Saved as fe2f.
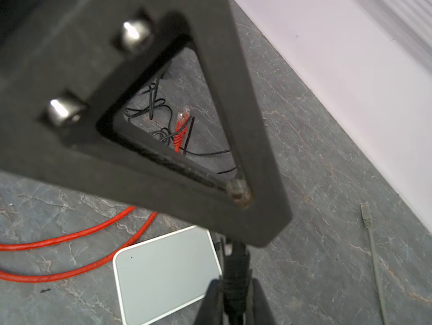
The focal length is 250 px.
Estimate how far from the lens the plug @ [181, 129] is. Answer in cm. 37.3
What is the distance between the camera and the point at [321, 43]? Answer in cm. 51.4
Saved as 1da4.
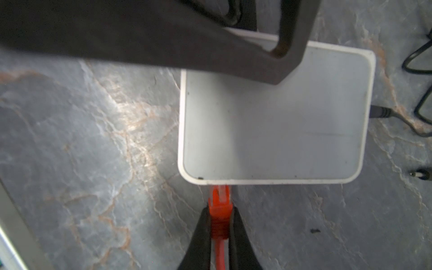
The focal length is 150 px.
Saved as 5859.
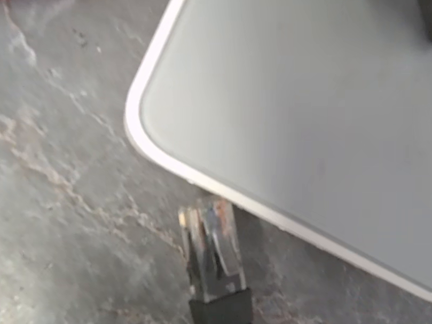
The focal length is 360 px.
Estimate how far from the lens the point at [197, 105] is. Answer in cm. 8.3
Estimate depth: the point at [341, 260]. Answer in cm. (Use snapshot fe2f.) 36.5
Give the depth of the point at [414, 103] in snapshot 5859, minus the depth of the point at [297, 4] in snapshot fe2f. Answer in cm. -42.7
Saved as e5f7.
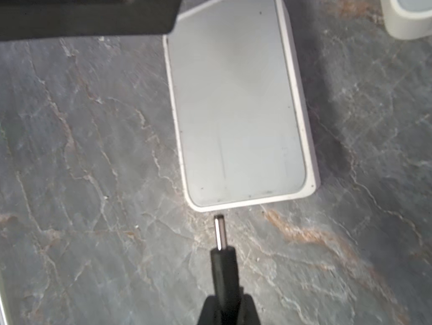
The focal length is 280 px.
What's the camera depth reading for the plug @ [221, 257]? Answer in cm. 8.8
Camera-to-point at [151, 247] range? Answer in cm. 19.3
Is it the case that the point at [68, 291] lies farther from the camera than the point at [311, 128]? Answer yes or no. yes
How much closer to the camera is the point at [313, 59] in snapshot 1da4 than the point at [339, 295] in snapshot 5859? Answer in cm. 3.8
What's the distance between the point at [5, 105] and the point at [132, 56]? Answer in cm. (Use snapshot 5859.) 3.3
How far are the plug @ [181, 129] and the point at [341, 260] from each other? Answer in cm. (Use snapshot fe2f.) 29.9
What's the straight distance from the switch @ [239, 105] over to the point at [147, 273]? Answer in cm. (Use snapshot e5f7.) 12.4
